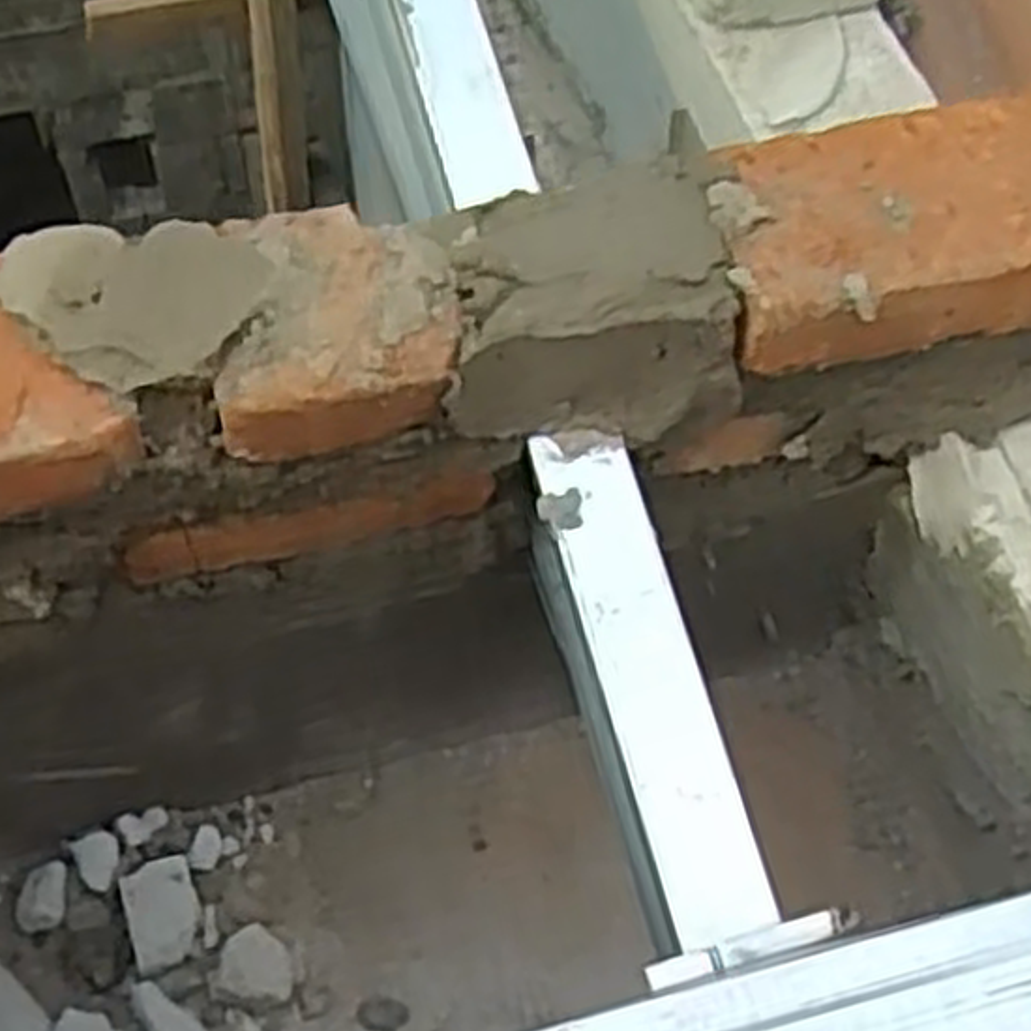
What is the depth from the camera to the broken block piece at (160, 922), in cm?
60.1
